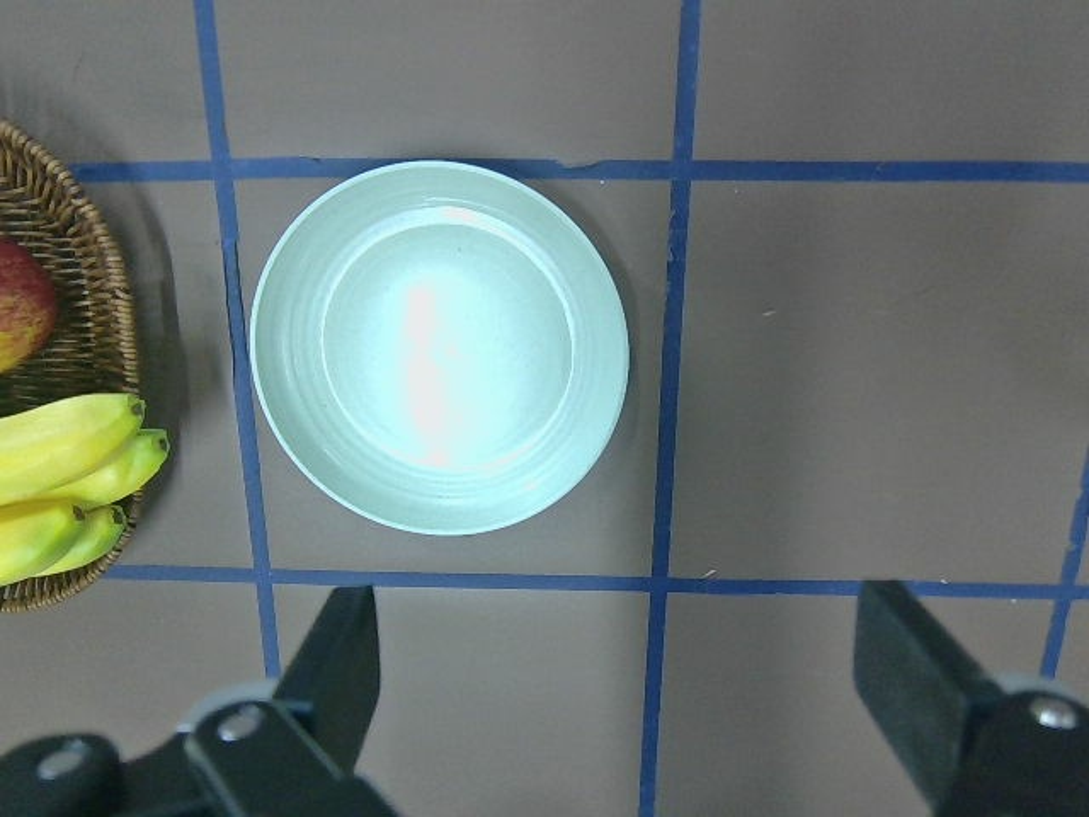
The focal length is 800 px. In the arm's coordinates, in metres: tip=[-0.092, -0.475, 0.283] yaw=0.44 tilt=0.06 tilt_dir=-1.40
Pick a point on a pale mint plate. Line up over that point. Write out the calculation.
Pale mint plate: at (439, 332)
Spot straight below the gripper: (599, 346)
Error right in the picture ≈ -0.085 m
Error up in the picture ≈ 0.007 m
Picture right, in the arm's axes = (cos(yaw), sin(yaw)) = (cos(0.44), sin(0.44)) = (0.905, 0.426)
Picture up, in the arm's axes = (-sin(yaw), cos(yaw)) = (-0.426, 0.905)
Move = error right × picture right + error up × picture up = -0.085 × (0.905, 0.426) + 0.007 × (-0.426, 0.905) = (-0.080, -0.030) m
Goal = tip + move = (-0.092, -0.475) + (-0.080, -0.030) = (-0.172, -0.505) m
Length of the move = √((-0.080)² + (-0.030)²) = 0.085 m
Lined up already (within 0.02 m)? 0.085 ≥ 0.02, so no
